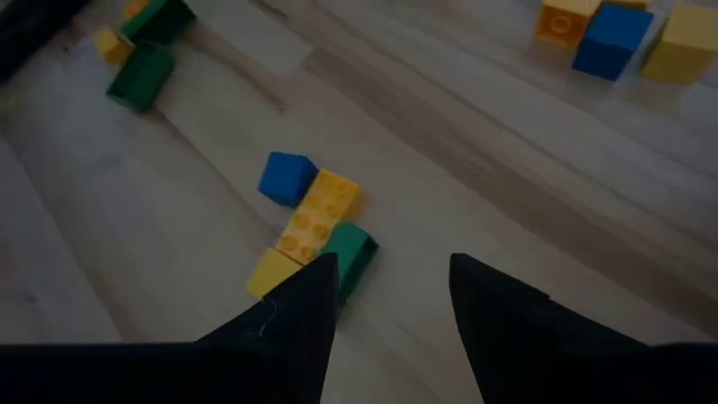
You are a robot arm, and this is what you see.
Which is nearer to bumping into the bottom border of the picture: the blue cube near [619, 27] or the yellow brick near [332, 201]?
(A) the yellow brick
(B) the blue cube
A
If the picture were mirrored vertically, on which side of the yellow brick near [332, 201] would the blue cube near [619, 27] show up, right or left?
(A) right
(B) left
A
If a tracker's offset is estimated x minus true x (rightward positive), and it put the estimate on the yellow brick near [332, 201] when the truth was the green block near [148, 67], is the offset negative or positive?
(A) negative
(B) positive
B
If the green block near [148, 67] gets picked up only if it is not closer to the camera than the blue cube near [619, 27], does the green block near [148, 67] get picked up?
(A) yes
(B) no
A
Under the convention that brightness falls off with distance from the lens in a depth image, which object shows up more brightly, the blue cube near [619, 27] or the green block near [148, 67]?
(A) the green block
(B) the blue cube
B
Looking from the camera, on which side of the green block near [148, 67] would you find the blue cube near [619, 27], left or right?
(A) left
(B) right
B
